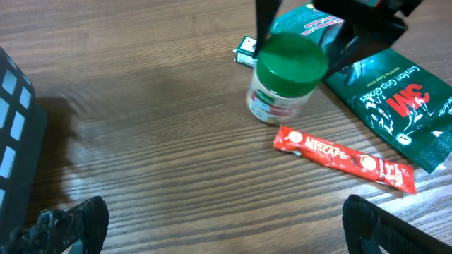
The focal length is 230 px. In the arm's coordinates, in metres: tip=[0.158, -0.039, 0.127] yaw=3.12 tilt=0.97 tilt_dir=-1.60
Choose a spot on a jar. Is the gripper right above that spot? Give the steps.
Jar: pixel (277, 99)
Where the gripper would land: (222, 235)
Gap right in the picture ≈ 0.051 m
Gap up in the picture ≈ 0.119 m
Picture right, in the arm's axes = (cos(yaw), sin(yaw)) = (cos(3.12), sin(3.12)) = (-1.000, 0.022)
Picture up, in the arm's axes = (-sin(yaw), cos(yaw)) = (-0.022, -1.000)
Move = gap right · picture right + gap up · picture up = 0.051 · (-1.000, 0.022) + 0.119 · (-0.022, -1.000) = (-0.054, -0.118) m
Target = tip + move = (0.158, -0.039) + (-0.054, -0.118) = (0.104, -0.157) m
Length of the move = √((-0.054)² + (-0.118)²) = 0.130 m
Lined up (within 0.02 m)? 0.130 ≥ 0.02, so no
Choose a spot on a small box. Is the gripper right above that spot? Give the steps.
Small box: pixel (246, 51)
Where the gripper would land: (222, 235)
Gap right in the picture ≈ 0.026 m
Gap up in the picture ≈ 0.221 m
Picture right, in the arm's axes = (cos(yaw), sin(yaw)) = (cos(3.12), sin(3.12)) = (-1.000, 0.022)
Picture up, in the arm's axes = (-sin(yaw), cos(yaw)) = (-0.022, -1.000)
Move = gap right · picture right + gap up · picture up = 0.026 · (-1.000, 0.022) + 0.221 · (-0.022, -1.000) = (-0.031, -0.220) m
Target = tip + move = (0.158, -0.039) + (-0.031, -0.220) = (0.127, -0.259) m
Length of the move = √((-0.031)² + (-0.220)²) = 0.222 m
Lined up (within 0.02 m)? 0.222 ≥ 0.02, so no
